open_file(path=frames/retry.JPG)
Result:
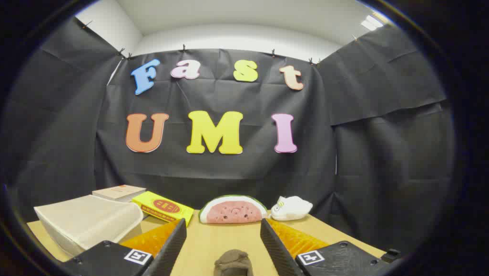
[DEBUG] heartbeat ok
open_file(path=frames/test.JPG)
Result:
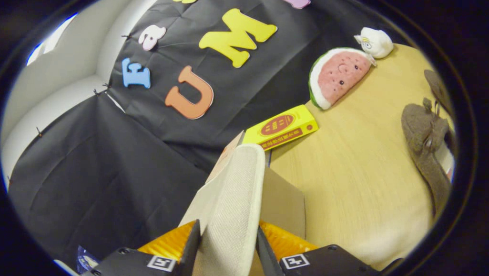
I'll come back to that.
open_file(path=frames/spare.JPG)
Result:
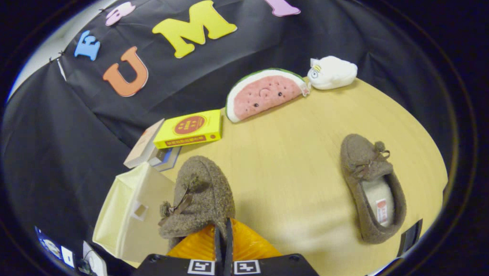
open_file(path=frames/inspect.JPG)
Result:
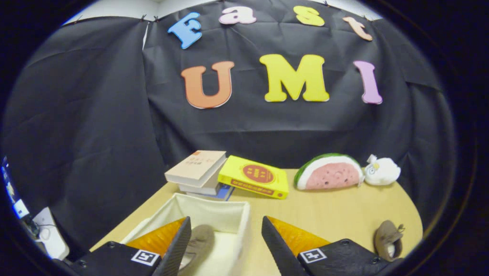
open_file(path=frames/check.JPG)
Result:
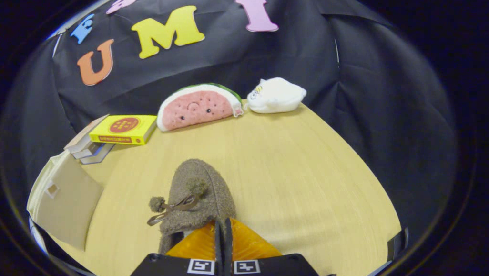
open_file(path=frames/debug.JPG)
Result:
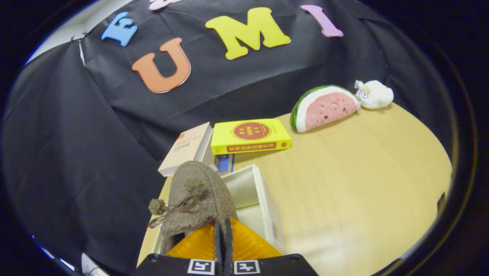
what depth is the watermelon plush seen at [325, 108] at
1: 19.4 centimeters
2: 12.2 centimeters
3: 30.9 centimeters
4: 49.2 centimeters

4

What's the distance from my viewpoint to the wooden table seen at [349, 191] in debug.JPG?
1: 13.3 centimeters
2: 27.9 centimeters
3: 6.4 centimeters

2

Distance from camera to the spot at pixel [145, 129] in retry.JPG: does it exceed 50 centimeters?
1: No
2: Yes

2

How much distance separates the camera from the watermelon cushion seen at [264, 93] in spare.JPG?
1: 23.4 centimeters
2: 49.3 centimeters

2

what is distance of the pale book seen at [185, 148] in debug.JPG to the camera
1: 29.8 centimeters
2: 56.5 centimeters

2

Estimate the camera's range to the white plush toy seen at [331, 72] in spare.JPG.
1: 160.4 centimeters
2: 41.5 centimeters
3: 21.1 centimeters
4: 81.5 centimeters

2

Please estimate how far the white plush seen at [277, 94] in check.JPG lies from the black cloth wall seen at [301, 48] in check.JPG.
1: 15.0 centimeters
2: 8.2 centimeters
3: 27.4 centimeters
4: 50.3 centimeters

4

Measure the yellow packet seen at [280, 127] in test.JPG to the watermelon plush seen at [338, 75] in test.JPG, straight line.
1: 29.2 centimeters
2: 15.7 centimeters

1

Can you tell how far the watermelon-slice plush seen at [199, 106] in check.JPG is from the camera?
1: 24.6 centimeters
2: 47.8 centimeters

2

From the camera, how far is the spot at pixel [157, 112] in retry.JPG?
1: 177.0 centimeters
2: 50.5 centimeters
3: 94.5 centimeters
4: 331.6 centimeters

3

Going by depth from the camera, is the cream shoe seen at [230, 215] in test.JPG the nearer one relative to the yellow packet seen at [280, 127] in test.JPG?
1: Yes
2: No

1

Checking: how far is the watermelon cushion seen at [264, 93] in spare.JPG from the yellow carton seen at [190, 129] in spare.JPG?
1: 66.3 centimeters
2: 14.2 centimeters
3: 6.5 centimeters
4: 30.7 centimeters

4

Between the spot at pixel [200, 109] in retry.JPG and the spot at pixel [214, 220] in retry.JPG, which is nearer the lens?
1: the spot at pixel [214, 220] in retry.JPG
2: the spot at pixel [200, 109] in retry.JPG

1

